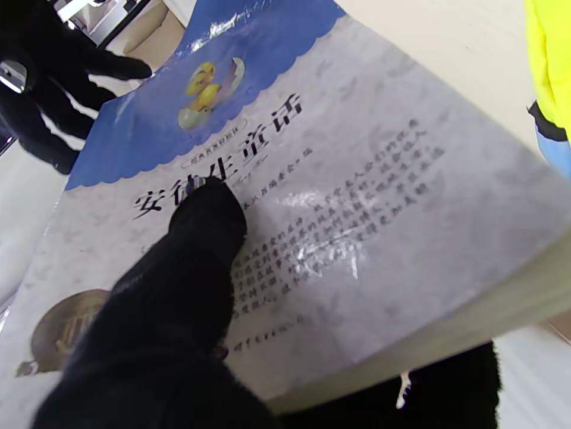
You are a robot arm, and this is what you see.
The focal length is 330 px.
nearest to cam (point [134, 17]|point [511, 338]) ... Point [511, 338].
point [44, 154] → point [40, 204] length ... 0.79 metres.
point [44, 154] depth value ... 0.21 metres.
range to point [18, 183] ... 0.86 metres.
which farther point [342, 396] vs point [40, 204] ... Point [40, 204].
